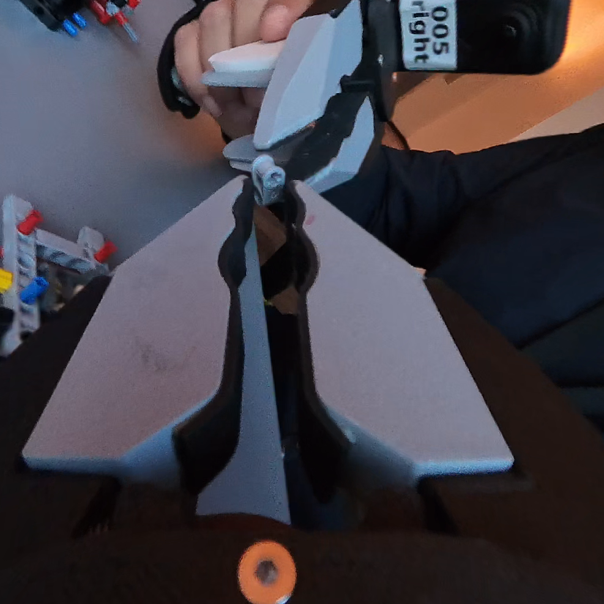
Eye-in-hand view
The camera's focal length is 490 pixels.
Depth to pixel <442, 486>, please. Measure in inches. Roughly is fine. 3
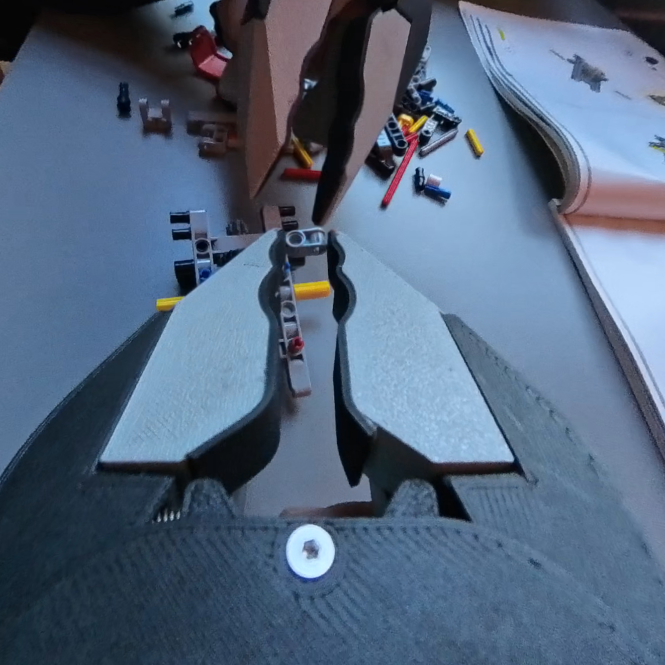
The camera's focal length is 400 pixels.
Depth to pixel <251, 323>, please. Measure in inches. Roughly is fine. 4
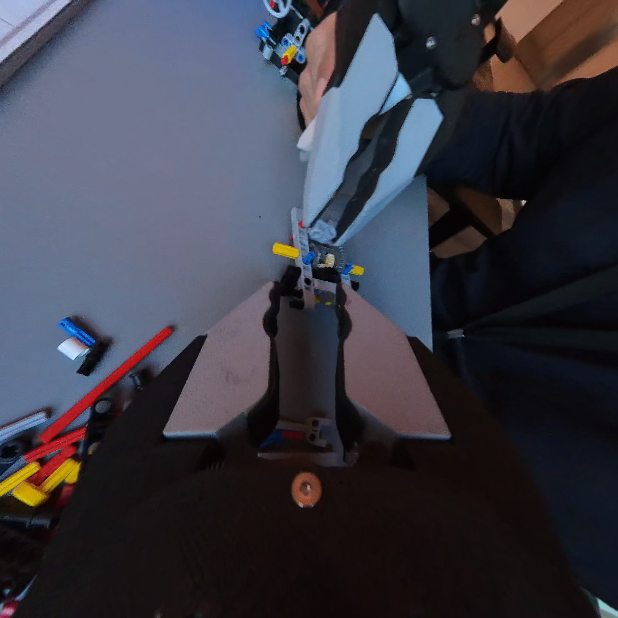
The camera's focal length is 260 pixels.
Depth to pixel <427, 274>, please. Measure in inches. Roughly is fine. 11
